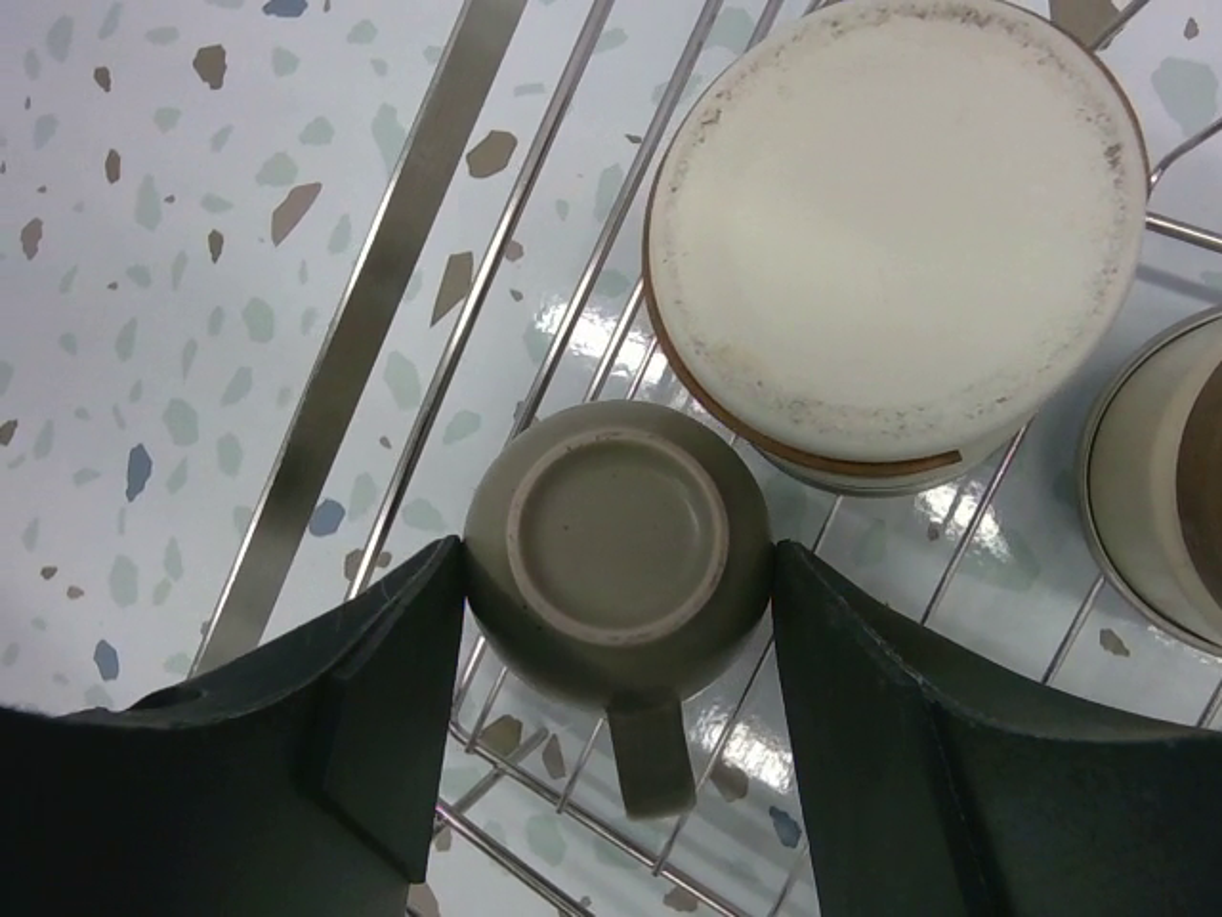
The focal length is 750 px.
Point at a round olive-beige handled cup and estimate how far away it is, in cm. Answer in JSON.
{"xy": [621, 539], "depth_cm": 13.3}
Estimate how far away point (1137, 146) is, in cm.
9.1
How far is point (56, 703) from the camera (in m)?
0.29
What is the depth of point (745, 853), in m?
0.21
